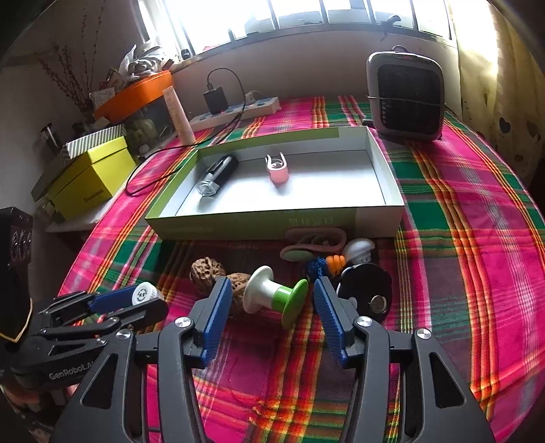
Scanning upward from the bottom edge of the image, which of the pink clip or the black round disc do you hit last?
the pink clip
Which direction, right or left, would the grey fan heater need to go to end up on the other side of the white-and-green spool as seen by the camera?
left
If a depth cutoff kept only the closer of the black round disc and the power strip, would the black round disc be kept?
yes
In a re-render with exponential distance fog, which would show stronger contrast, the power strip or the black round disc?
the black round disc
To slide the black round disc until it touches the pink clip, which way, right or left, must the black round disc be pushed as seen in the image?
left
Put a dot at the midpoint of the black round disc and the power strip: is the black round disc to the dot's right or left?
right
